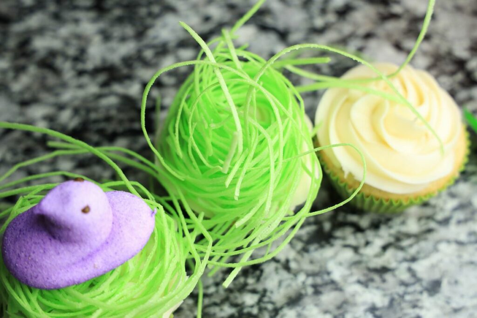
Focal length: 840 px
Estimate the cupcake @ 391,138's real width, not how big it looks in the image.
6.9 cm

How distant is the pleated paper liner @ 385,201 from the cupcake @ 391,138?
3.0 cm

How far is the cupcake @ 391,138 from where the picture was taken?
36.3 cm

